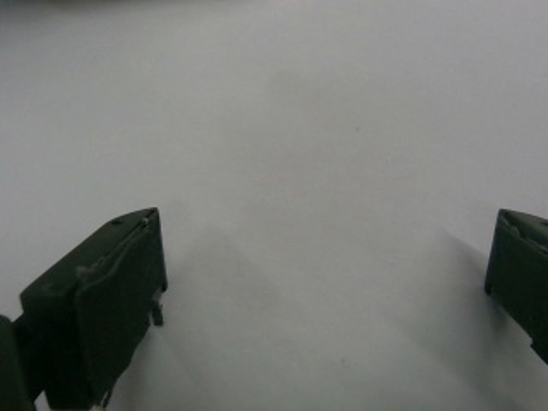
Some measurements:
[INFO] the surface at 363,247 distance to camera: 0.107m.
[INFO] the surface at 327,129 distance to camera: 0.126m.
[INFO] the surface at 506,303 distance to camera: 0.079m.
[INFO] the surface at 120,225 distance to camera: 0.080m.
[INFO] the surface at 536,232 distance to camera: 0.072m.
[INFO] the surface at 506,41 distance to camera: 0.143m.
